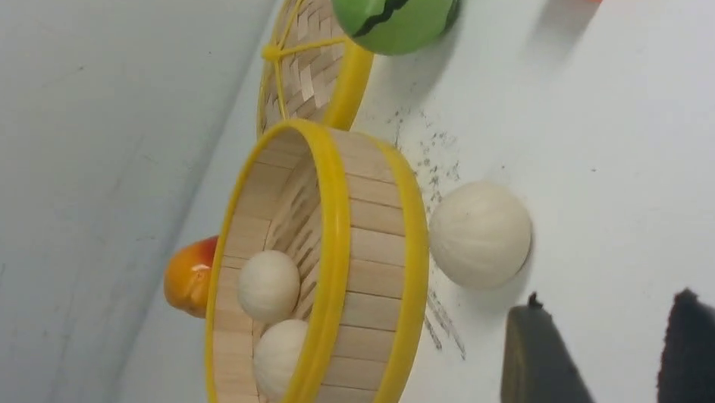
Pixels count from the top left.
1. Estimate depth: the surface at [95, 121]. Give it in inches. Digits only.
32.5
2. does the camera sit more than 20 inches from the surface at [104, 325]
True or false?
True.
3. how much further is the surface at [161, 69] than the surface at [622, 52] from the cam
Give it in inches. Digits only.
20.2
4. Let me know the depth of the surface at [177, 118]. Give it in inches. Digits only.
33.8
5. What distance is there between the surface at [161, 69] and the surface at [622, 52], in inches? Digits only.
24.7
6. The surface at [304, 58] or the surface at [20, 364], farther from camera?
surface at [20, 364]
